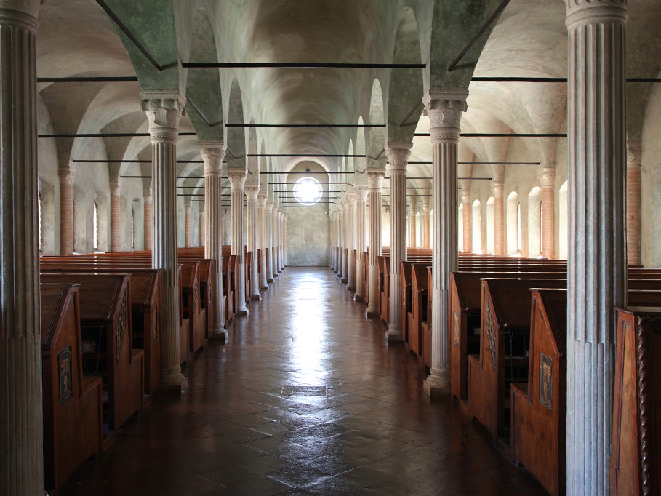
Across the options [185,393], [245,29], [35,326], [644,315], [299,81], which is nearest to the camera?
[644,315]

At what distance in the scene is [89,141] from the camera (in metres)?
18.6

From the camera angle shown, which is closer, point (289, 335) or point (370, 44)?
point (289, 335)

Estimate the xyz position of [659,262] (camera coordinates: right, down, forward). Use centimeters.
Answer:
(763, 35, 1256)

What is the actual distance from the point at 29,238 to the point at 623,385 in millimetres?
3411

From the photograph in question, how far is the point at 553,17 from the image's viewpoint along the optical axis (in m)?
11.7

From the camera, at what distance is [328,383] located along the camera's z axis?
626 centimetres

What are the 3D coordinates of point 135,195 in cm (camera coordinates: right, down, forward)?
(-944, -255, 2556)

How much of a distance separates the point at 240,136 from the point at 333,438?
9460mm

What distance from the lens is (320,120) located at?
22683mm

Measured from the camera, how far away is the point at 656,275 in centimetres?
649

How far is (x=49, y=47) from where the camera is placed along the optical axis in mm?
11541

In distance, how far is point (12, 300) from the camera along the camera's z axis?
3.03m

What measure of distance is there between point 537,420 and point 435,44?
14.4ft

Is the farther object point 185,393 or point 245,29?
point 245,29

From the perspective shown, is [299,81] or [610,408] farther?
[299,81]

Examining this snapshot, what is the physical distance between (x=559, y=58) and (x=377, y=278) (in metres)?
7.05

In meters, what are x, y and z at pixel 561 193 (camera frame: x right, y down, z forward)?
(7.44, -1.77, 17.39)

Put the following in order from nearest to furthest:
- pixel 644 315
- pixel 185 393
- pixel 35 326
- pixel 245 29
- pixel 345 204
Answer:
1. pixel 644 315
2. pixel 35 326
3. pixel 185 393
4. pixel 245 29
5. pixel 345 204

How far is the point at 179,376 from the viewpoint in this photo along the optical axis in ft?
20.4

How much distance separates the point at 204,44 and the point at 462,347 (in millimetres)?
6031

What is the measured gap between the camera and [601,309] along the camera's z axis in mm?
3006

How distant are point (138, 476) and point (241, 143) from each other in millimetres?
9929
